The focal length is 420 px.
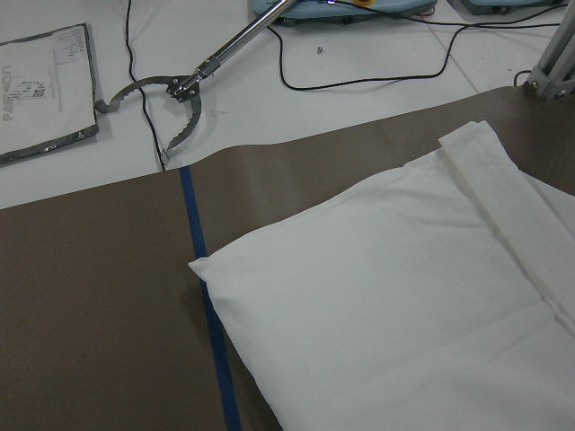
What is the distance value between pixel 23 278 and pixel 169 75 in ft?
1.281

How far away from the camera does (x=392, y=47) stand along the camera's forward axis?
25.40 inches

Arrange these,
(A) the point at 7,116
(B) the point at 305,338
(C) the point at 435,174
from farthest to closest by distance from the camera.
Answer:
(A) the point at 7,116, (C) the point at 435,174, (B) the point at 305,338

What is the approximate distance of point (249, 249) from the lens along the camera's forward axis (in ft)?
1.136

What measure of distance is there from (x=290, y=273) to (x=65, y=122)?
1.417 ft

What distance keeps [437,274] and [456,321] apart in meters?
0.040

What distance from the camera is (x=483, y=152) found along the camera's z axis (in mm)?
373

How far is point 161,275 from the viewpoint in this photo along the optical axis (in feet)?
1.136

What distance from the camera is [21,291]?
342mm

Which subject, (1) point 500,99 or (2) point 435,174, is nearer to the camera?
(2) point 435,174

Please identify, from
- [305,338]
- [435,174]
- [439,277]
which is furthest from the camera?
[435,174]

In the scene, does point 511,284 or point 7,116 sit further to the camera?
point 7,116

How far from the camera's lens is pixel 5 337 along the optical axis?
1.059 ft

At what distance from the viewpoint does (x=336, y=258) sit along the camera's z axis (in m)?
0.349

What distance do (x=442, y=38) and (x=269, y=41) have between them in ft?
0.889

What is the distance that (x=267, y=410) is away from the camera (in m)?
0.291

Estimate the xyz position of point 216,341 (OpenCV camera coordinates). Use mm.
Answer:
(-54, 94, 317)

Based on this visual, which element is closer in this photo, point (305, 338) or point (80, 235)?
point (305, 338)

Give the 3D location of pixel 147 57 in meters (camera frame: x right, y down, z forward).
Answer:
(-0.220, -0.253, 0.655)

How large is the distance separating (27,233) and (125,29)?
45.9 cm

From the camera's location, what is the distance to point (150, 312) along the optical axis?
33.0 cm

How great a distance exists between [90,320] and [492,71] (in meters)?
0.610

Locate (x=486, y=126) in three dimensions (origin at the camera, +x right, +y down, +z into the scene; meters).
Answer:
(0.178, -0.083, 0.375)
